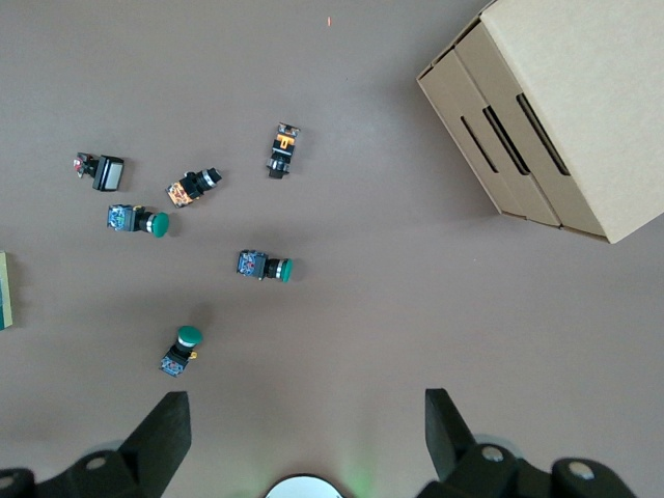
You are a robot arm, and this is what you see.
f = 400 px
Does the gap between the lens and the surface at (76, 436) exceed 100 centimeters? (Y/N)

N

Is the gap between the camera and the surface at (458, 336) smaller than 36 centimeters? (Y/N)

N

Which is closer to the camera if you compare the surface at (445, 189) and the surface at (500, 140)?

surface at (500, 140)

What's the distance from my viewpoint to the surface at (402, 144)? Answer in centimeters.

59.5

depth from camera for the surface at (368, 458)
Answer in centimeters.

70.2

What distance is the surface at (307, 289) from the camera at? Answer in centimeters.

63.9

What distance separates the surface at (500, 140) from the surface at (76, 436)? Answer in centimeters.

80.8

